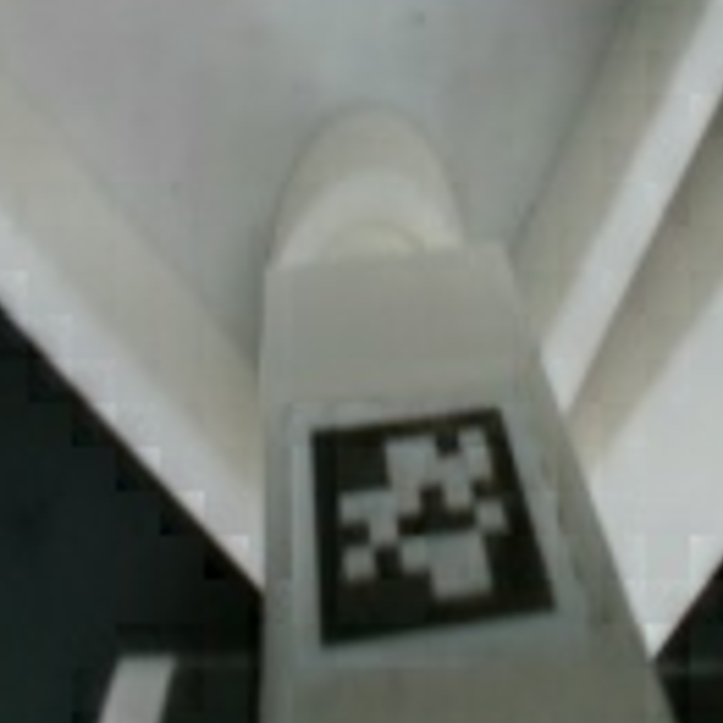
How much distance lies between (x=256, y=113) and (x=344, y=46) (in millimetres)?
16

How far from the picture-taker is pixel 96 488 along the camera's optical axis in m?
0.16

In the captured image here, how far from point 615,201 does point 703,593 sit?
59 mm

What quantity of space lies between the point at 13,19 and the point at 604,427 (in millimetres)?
98

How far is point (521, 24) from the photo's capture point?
14.1 centimetres

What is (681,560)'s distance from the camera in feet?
0.43

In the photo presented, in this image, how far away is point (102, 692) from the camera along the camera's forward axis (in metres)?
0.17

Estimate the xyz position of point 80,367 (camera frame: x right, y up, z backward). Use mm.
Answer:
(-41, 0, -129)

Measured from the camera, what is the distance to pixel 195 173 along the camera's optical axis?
0.14m

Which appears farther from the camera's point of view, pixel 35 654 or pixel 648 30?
pixel 35 654

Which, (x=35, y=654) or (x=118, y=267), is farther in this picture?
(x=35, y=654)

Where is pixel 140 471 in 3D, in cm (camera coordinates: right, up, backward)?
(-3.9, -1.1, -15.7)

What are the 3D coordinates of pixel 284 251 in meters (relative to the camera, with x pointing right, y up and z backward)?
(-0.012, 0.010, -0.138)

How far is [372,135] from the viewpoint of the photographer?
14.1cm

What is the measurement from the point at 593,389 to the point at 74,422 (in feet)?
0.29

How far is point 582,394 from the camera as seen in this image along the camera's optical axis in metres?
0.13

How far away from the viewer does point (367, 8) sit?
0.14 metres

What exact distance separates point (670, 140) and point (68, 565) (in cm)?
11.0

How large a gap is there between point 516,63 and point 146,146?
6.1 centimetres

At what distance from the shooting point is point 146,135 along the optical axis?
0.468 feet
